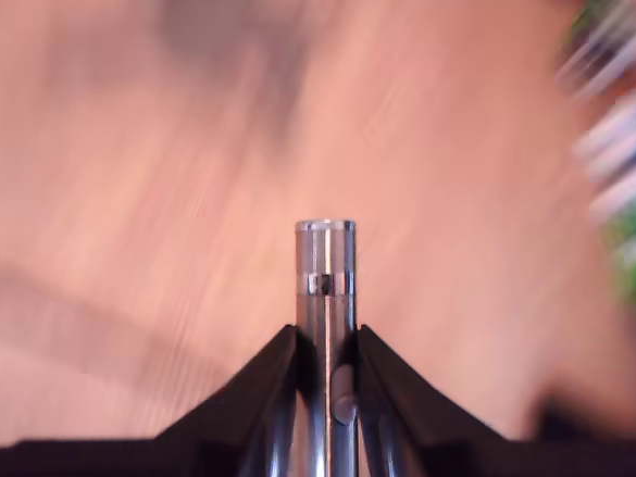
depth at the spot at pixel x=51, y=277: 9in
the blurred wooden table @ x=127, y=191 farther than the metallic laser pointer @ x=327, y=259 by: 5in
closer to camera (the spot at pixel x=198, y=364 vs the spot at pixel x=608, y=327): The spot at pixel x=198, y=364
depth of the spot at pixel x=315, y=356: 4in
camera range to the spot at pixel x=55, y=79: 10in
the spot at pixel x=145, y=64 depth from viewpoint: 11in
